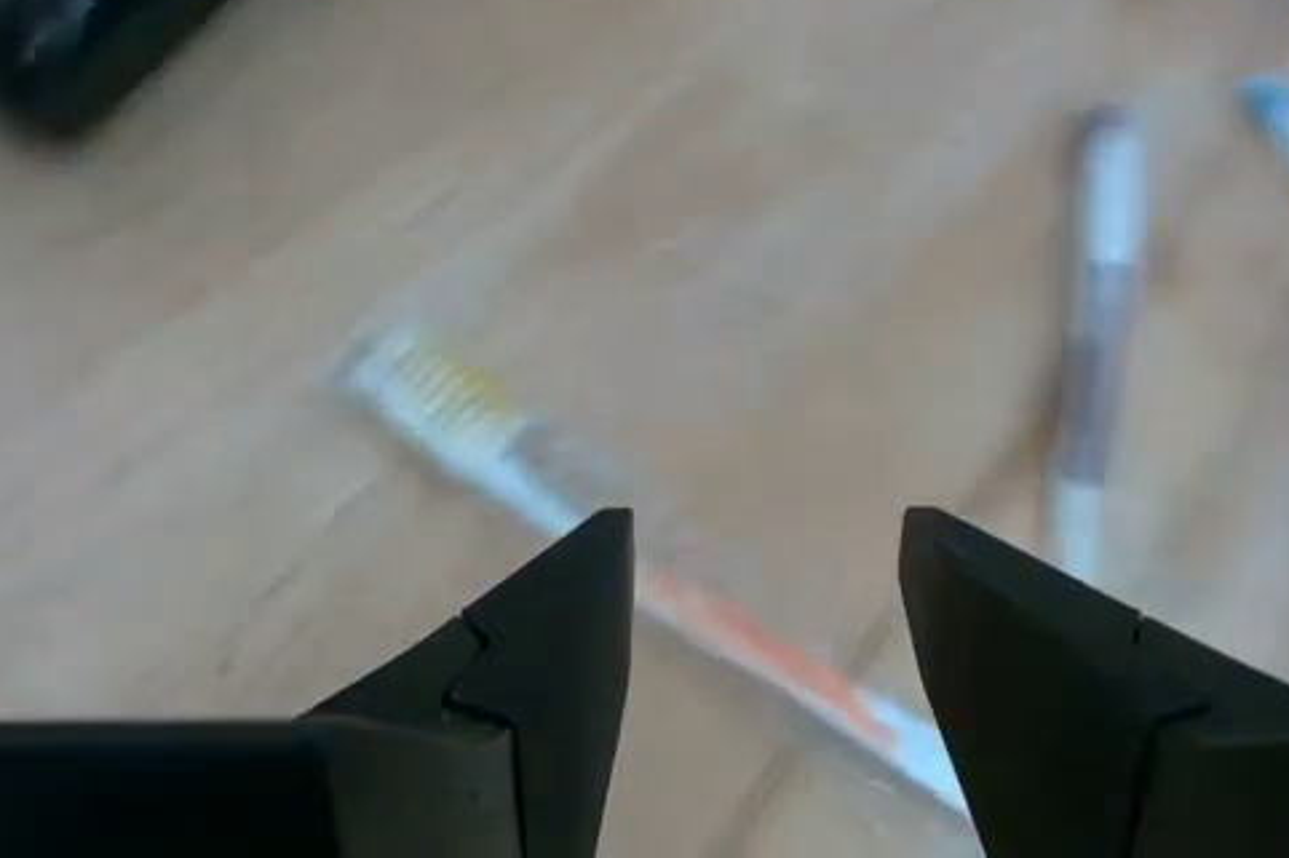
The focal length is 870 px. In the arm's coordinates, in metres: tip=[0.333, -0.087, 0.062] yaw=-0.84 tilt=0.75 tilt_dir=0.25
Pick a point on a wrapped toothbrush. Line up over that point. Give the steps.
Wrapped toothbrush: pixel (736, 637)
Going straight down, the gripper lands at: (601, 578)
Error right in the picture ≈ 0.028 m
Error up in the picture ≈ -0.011 m
Picture right, in the arm's axes = (cos(yaw), sin(yaw)) = (cos(-0.84), sin(-0.84)) = (0.667, -0.745)
Picture up, in the arm's axes = (-sin(yaw), cos(yaw)) = (0.745, 0.667)
Move = error right × picture right + error up × picture up = 0.028 × (0.667, -0.745) + (-0.011) × (0.745, 0.667) = (0.010, -0.028) m
New position = tip + move = (0.333, -0.087) + (0.010, -0.028) = (0.343, -0.115) m
Distance to move = √(0.010² + (-0.028)²) = 0.030 m
Lined up before the move (within 0.02 m)? 0.030 ≥ 0.02, so no
